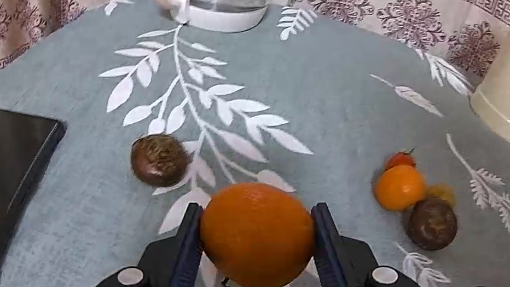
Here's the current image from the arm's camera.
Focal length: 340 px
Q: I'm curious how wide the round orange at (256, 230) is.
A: 3.7 centimeters
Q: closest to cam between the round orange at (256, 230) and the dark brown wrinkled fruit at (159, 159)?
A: The round orange
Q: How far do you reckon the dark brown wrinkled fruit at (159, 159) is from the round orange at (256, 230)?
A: 14.0 centimeters
